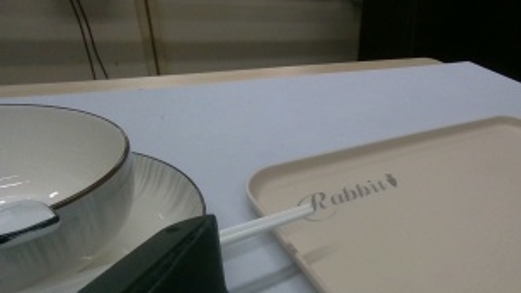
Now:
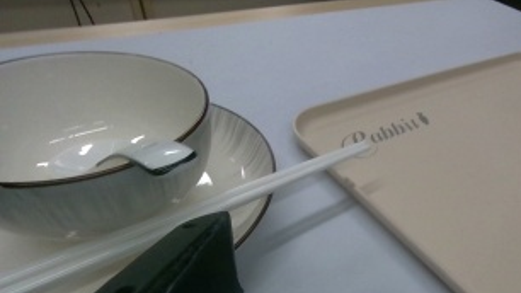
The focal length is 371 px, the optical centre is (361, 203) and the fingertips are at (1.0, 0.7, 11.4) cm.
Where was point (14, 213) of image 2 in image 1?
out of view
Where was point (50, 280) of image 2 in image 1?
out of view
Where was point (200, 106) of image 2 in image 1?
[118, 156]
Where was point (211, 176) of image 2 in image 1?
[131, 232]
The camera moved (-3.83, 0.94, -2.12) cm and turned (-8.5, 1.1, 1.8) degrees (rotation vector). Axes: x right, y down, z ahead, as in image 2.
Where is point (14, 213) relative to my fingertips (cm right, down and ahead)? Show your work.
Match in image 1: out of view, so can't triangulate
Depth ~ 14.1 cm
Right of the camera = (x - centre x) * depth / focal length = (14 - 361) * 14.1 / 371 = -13.2 cm
Down from the camera = (y - centre y) * depth / focal length = (213 - 203) * 14.1 / 371 = 0.4 cm
From the fingertips = (right, down, depth) - fingertips = (-13.2, 0.4, 14.1) - (1.0, 0.7, 11.4) = (-14.2, -0.3, 2.7) cm
If I closed now, would that point be between the fingertips? no
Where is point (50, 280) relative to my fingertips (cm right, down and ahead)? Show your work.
Match in image 1: out of view, so can't triangulate
Depth ~ 15.1 cm
Right of the camera ~ -12.8 cm
Down from the camera ~ 3.2 cm
From the fingertips = (right, down, depth) - fingertips = (-12.8, 3.2, 15.1) - (1.0, 0.7, 11.4) = (-13.8, 2.5, 3.7) cm
If I closed now, would that point be between the fingertips? no
